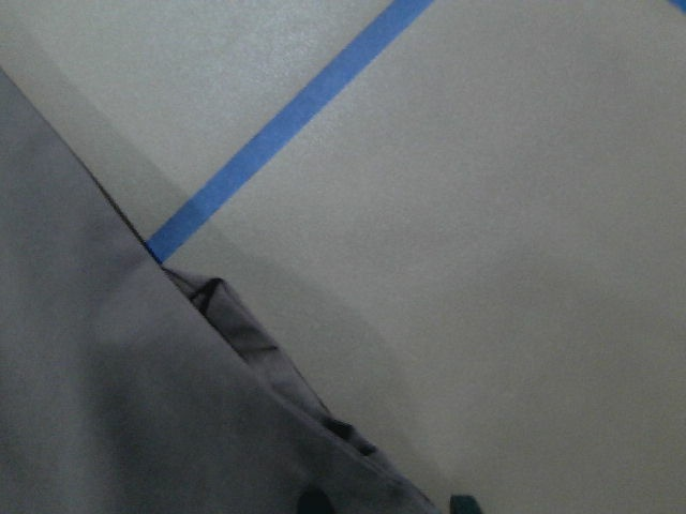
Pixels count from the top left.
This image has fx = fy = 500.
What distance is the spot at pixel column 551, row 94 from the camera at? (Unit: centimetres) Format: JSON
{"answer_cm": 16}
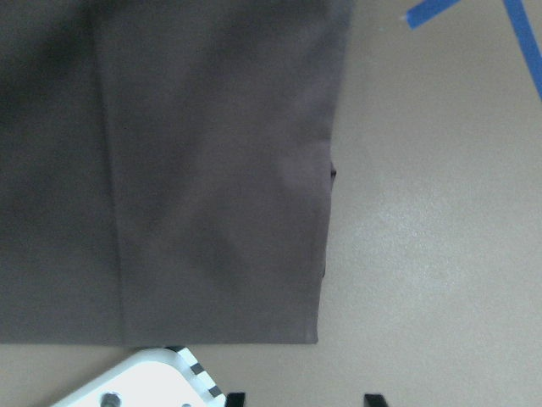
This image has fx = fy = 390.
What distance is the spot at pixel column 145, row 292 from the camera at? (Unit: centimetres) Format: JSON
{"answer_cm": 22}
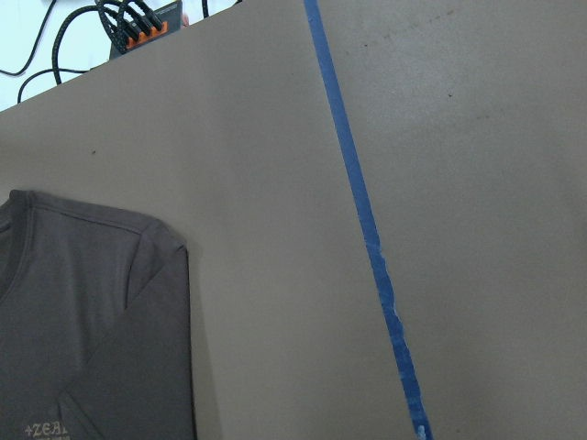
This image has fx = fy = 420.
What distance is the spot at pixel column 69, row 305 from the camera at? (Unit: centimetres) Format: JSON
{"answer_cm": 36}
